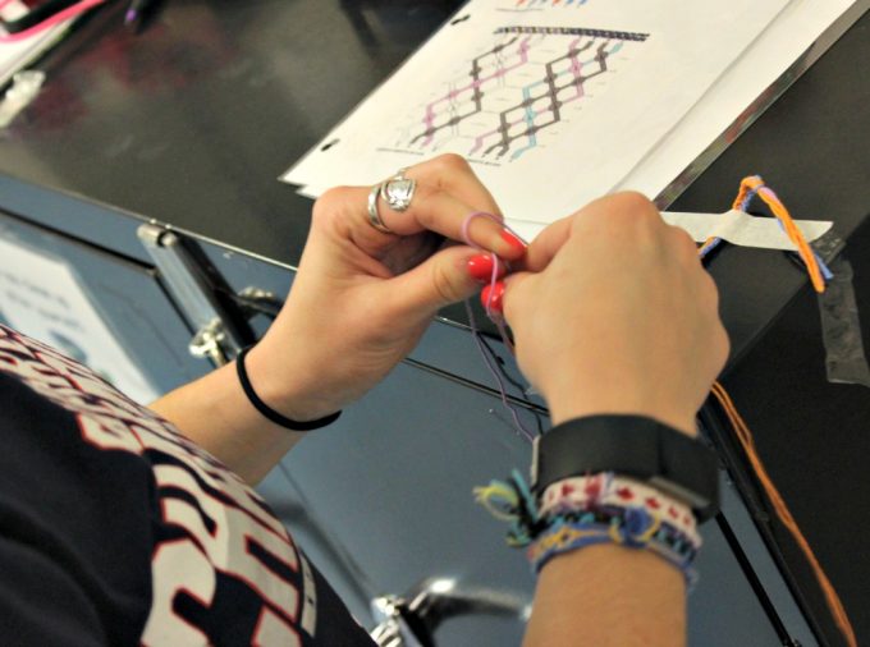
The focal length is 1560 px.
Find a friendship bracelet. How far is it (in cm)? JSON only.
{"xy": [616, 536], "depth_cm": 54.6}
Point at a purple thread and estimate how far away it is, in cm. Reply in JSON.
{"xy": [493, 316], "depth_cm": 65.4}
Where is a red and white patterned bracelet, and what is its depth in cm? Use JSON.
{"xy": [616, 498], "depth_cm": 54.8}
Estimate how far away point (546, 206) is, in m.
0.73
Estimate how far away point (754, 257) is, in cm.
66.8
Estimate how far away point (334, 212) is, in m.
0.72
